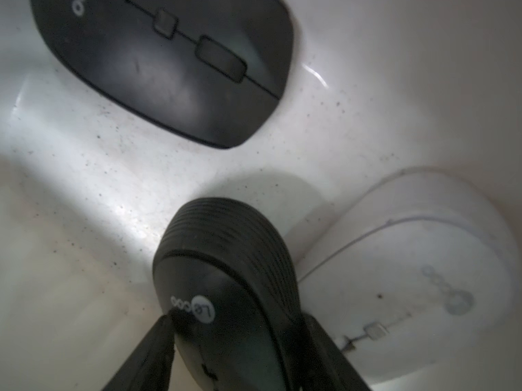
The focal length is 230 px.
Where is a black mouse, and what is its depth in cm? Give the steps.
Pixel: (189, 59)
Edge pixels: (72, 72), (287, 72)
Size in the image = 287 − 72 = 215 px
Actual size ≈ 7.4 cm
Depth = focal length × actual size / size in the image = 230 × 7.4 / 215 = 7.9 cm
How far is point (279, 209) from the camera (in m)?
0.104
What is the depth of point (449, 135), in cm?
9.0
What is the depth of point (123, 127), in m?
0.103
